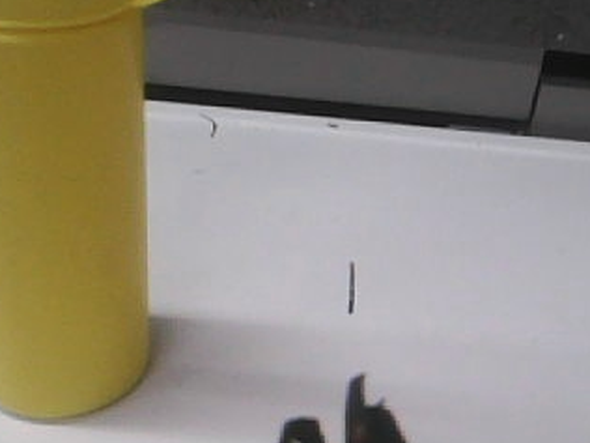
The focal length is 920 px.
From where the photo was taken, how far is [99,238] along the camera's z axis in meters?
0.292

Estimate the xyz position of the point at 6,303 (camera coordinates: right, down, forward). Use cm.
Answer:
(-9.2, 2.6, 29.8)

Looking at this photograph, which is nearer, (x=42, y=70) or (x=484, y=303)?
(x=42, y=70)

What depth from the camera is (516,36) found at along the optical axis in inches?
19.77

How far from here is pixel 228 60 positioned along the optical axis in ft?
1.769

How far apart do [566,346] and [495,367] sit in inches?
1.43

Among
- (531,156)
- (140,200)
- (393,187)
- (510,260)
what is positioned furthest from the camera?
(531,156)

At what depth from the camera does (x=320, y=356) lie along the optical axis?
366 millimetres

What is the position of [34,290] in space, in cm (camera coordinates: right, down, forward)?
(-8.2, 2.2, 29.4)

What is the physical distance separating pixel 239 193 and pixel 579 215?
175 millimetres

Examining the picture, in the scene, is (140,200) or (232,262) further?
(232,262)

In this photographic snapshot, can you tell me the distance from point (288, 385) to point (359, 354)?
0.035m

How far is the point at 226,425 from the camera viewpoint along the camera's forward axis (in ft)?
1.079

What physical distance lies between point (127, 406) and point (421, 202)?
0.659 ft

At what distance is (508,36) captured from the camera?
1.649 feet

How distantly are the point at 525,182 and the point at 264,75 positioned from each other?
164 millimetres

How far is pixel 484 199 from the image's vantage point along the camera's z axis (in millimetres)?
479

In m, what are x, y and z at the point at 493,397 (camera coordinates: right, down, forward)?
(0.076, 0.067, 0.351)

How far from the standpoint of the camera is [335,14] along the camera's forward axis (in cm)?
50.4

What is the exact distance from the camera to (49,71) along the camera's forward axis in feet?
0.837

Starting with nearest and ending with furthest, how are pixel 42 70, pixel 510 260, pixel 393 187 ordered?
1. pixel 42 70
2. pixel 510 260
3. pixel 393 187

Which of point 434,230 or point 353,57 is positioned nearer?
point 434,230

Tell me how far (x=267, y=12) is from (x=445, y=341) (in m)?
0.222
